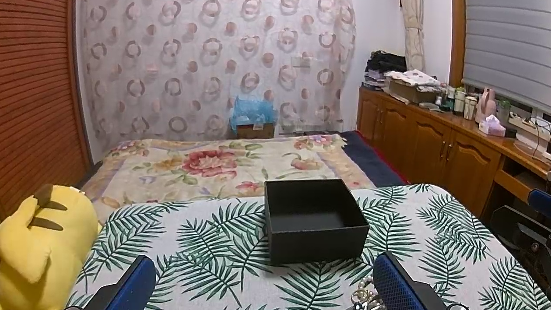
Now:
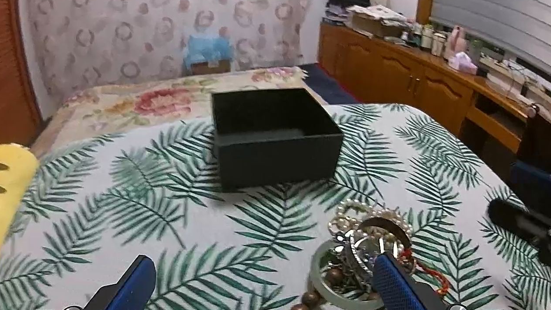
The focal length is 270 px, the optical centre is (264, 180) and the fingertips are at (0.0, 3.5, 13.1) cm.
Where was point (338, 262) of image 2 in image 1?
out of view
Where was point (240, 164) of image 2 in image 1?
[287, 246]
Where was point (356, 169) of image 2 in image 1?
[378, 250]
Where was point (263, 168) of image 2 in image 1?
[305, 249]
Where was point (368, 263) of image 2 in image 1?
out of view
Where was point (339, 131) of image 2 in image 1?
[367, 220]
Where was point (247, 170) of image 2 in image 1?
[292, 250]
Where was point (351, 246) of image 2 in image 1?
out of view
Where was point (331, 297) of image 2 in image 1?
out of view
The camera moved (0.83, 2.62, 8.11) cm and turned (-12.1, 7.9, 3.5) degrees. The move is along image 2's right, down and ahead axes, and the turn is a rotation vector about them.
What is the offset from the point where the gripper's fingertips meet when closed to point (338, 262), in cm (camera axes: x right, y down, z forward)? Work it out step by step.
In image 1: out of view, so can't triangulate
Depth by eye ≈ 19.9 cm
Right of the camera ≈ 5.7 cm
Down from the camera ≈ 6.4 cm
Offset = (right, down, depth) − fingertips = (5.7, 6.4, 19.9) − (0.0, 3.5, 13.1) = (5.7, 2.9, 6.8) cm
Would the fingertips close on that exact spot? no
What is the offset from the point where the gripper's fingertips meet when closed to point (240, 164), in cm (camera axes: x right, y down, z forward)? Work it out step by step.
In image 1: (287, 246)
Lens distortion: too large to triangulate
Depth by eye ≈ 25.5 cm
Right of the camera = (x − centre x) × depth ÷ focal length = (240 − 264) × 25.5 ÷ 270 = -2.3 cm
Down from the camera = (y − centre y) × depth ÷ focal length = (164 − 180) × 25.5 ÷ 270 = -1.5 cm
Offset = (right, down, depth) − fingertips = (-2.3, -1.5, 25.5) − (0.0, 3.5, 13.1) = (-2.3, -5.0, 12.4) cm
Would the fingertips close on that exact spot? no
